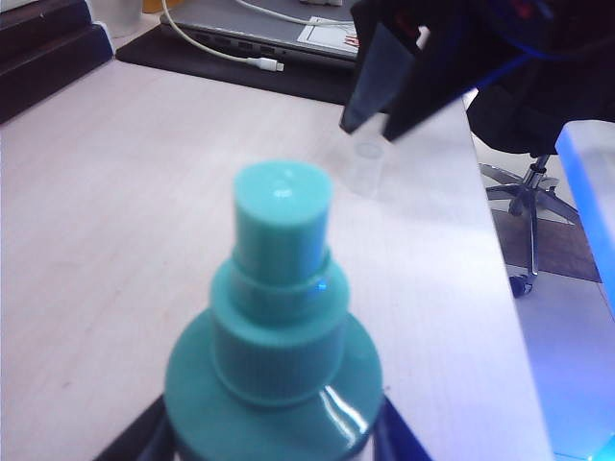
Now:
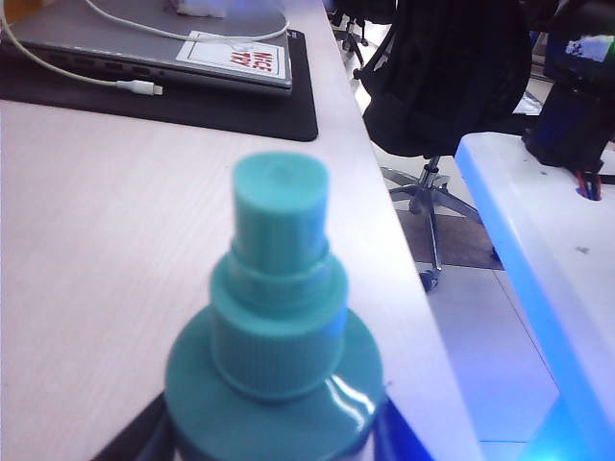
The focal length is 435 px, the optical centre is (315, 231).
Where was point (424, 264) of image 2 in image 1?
[518, 268]
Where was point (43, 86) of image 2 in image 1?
[191, 60]
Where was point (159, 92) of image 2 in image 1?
[281, 69]
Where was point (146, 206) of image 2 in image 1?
[266, 157]
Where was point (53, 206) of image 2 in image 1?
[197, 151]
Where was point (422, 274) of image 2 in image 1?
[514, 278]
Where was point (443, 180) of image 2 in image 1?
[551, 182]
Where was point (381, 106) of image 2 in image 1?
[487, 98]
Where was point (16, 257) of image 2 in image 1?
[172, 183]
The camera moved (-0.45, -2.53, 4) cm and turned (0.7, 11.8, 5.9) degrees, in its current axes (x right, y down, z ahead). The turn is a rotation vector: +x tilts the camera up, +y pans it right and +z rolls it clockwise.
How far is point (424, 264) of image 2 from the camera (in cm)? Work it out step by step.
In image 1: (518, 268)
Lens distortion: small
Without the rotation = (518, 268) rotated by (-0.7, -11.8, -5.9) degrees = (420, 255)
Shift in y = 255 - 264 = -9 px, too small to triangulate
Depth ~ 133.7 cm
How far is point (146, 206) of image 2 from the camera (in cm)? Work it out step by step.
In image 1: (266, 157)
Lens distortion: small
Without the rotation = (266, 157) rotated by (-0.7, -11.8, -5.9) degrees = (165, 169)
Shift in y = 169 - 206 = -37 px
Pixels from centre = 169 - 231 = -62 px
Depth = (focal length * move down - pixels from centre * move ahead) / shift = (435 * (-2.53) - (-62) * 4) / (-37) = (-1100.55 - (-248)) / (-37) = -852.55 / (-37) = 23.0 cm
